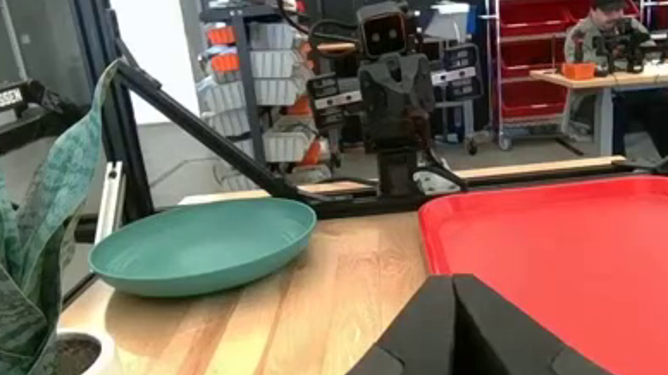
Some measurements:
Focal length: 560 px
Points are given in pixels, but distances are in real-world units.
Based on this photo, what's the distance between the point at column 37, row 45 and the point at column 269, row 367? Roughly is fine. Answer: 539 centimetres
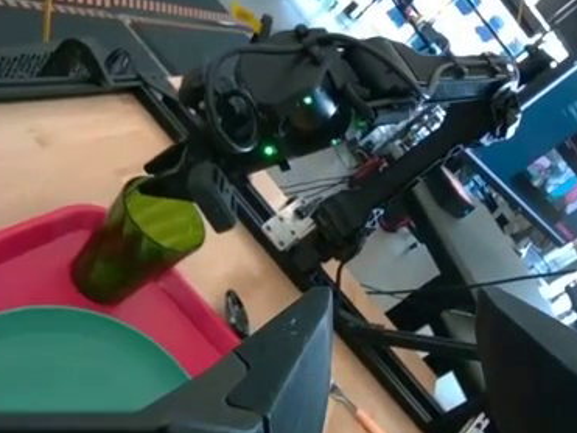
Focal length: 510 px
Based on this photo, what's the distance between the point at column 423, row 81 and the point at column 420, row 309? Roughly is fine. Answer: 67 centimetres
